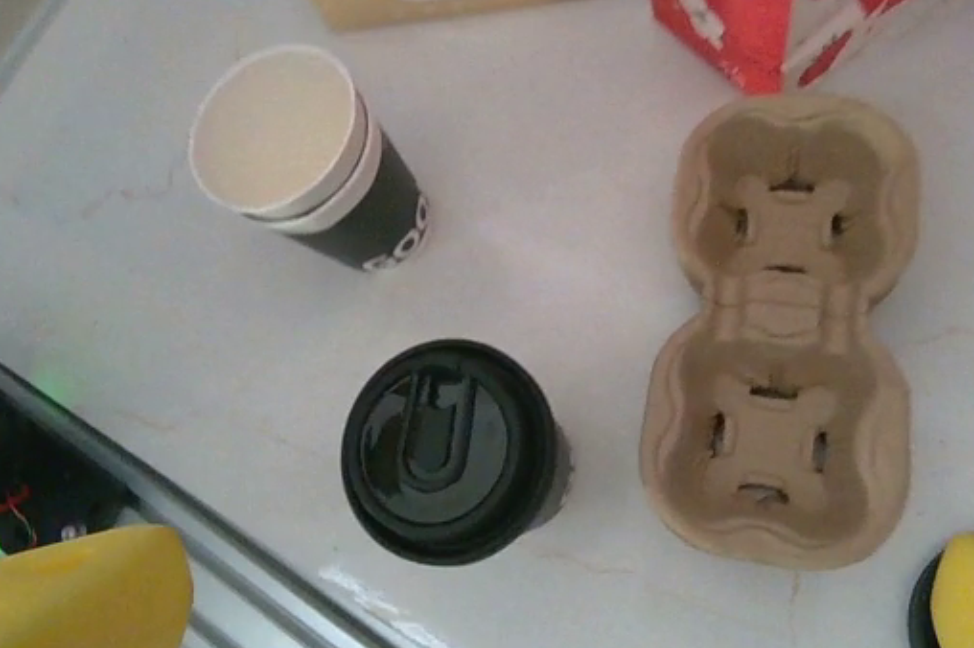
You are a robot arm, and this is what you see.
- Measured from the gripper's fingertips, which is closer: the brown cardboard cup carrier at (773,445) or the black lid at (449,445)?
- the black lid
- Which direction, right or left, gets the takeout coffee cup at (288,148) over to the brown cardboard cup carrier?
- right
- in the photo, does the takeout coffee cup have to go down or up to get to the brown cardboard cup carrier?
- down
